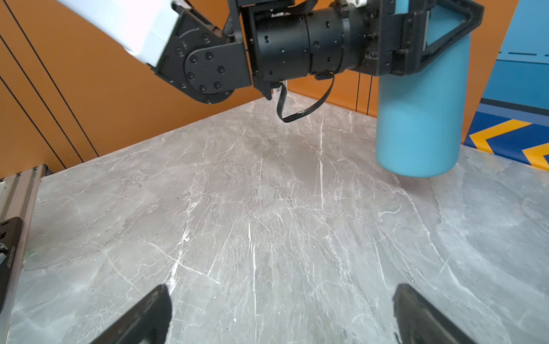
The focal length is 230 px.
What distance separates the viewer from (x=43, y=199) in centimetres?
45.8

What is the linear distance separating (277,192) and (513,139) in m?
0.455

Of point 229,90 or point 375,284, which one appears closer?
point 229,90

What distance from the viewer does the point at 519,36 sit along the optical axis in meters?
0.350

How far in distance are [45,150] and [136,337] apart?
2.349ft

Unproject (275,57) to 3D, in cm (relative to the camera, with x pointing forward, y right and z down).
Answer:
(20.7, 0.1, -10.0)

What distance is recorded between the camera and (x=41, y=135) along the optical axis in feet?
1.812

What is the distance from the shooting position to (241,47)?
19.1cm

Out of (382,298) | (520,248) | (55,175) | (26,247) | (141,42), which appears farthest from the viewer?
(55,175)

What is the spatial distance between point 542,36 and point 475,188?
0.796 feet

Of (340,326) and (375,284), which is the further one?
(375,284)

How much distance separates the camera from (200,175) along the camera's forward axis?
458 mm

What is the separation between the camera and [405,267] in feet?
0.863

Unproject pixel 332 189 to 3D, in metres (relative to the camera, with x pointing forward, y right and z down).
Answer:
(0.383, 0.099, 0.027)

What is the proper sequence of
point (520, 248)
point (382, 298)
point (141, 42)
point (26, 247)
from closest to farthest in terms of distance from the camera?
point (141, 42)
point (382, 298)
point (520, 248)
point (26, 247)

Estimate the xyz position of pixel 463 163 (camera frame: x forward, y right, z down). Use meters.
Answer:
(0.397, 0.344, -0.015)

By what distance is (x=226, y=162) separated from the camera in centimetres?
48.6

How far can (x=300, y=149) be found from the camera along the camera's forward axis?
1.624 ft

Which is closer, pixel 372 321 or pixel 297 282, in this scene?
pixel 372 321

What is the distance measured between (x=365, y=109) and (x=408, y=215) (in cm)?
39.4

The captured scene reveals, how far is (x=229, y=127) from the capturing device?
62.4 cm

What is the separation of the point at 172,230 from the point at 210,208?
6.3cm

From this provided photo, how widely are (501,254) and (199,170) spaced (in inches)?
19.07
